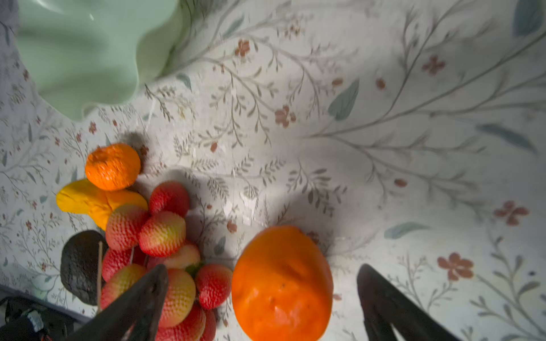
Of the two objects the big orange near (281,282) and the blackish avocado, which is at the greater distance from the gripper's fingertips?
=> the blackish avocado
in this photo, which way does the pale green fruit bowl near (95,47) have to slide to end up at the big orange near (281,282): right or left?
=> right
The big orange near (281,282) is where the pale green fruit bowl near (95,47) needs to go. Does it have to move closer to the camera or farther from the camera?
=> closer
To reach the blackish avocado in this image, which way should the pale green fruit bowl near (95,47) go vertically?
=> down
